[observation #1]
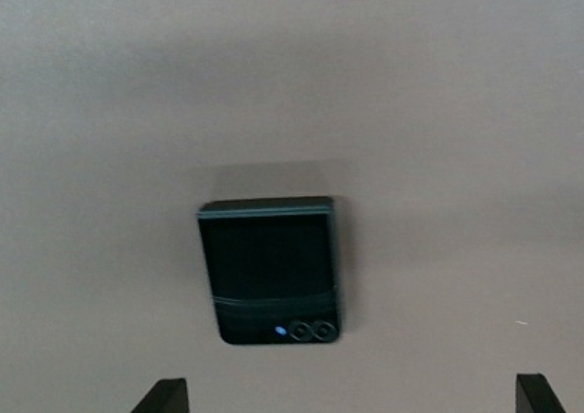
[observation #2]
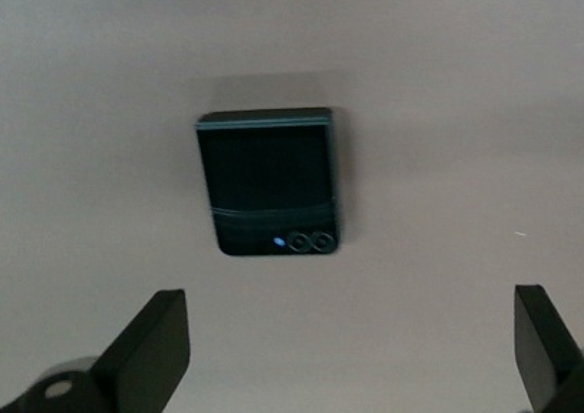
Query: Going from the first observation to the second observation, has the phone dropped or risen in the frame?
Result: Risen
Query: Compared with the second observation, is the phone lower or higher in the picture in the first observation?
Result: Lower
